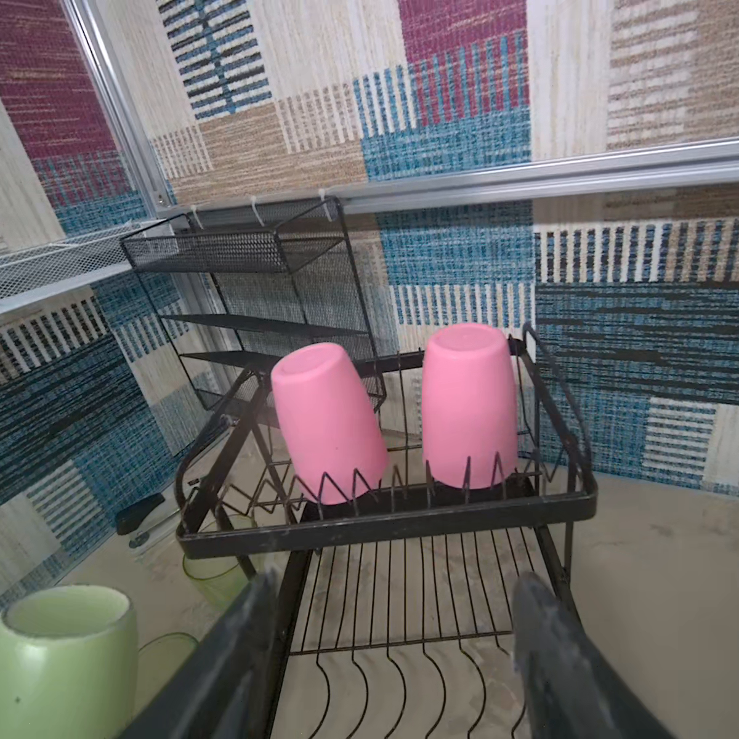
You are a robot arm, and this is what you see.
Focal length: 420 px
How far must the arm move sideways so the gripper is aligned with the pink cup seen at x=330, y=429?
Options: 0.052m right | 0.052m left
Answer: 0.052m left
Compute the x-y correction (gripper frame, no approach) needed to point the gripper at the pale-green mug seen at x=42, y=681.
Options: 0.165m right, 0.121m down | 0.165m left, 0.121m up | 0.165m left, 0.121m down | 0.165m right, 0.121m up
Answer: 0.165m left, 0.121m down
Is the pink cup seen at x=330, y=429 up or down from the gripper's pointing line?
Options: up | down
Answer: down
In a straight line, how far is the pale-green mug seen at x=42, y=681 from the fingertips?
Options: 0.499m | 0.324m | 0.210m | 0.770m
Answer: 0.210m
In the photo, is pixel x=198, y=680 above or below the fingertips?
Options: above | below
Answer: below
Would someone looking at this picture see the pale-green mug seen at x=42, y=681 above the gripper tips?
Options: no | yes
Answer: no
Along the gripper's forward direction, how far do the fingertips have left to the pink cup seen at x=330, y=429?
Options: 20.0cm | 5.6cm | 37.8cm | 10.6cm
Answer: 20.0cm
